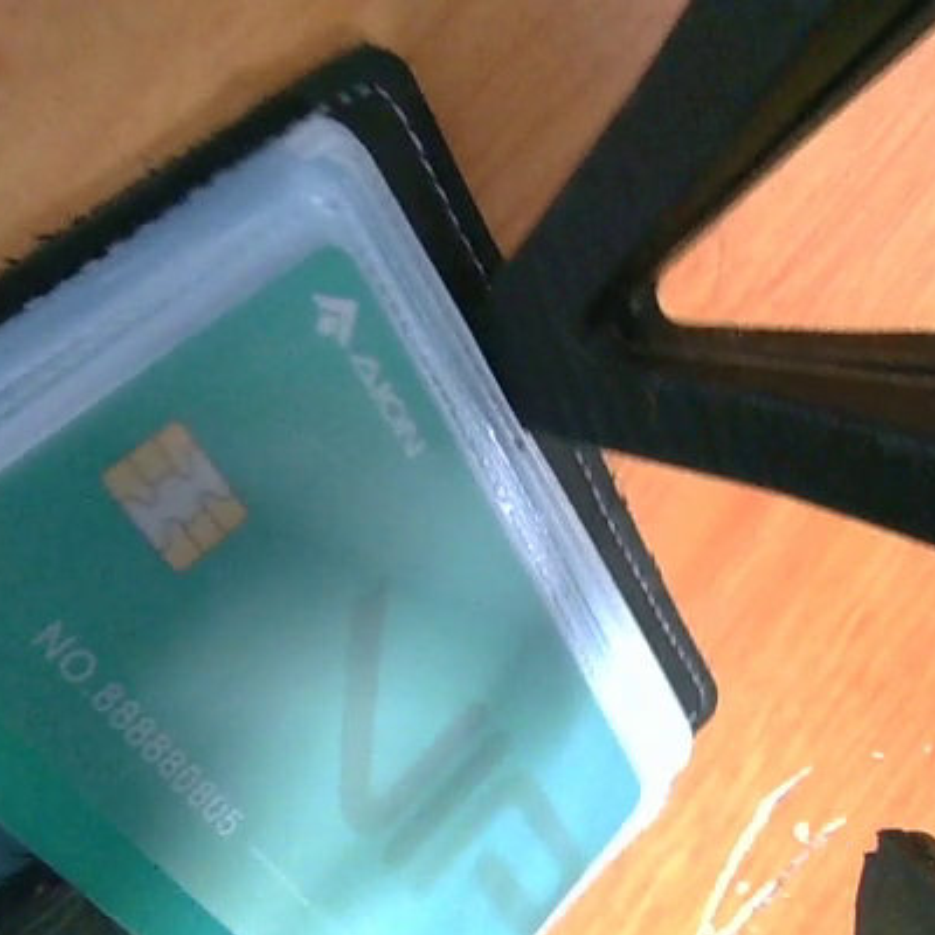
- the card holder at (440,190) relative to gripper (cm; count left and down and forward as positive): (0.8, -6.4, 3.4)
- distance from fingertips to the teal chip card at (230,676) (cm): 3.6
